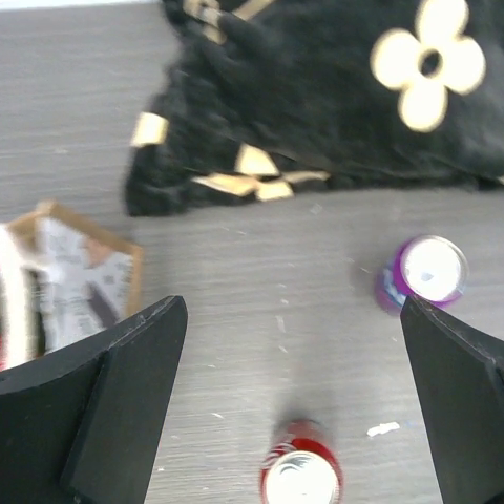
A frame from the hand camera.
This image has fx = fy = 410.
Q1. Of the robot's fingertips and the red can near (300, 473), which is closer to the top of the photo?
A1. the robot's fingertips

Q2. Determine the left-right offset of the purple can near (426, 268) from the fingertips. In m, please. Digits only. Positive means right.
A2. 0.109

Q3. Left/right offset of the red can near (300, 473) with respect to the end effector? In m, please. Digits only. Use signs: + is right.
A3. 0.004

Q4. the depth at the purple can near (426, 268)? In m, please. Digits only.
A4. 0.345

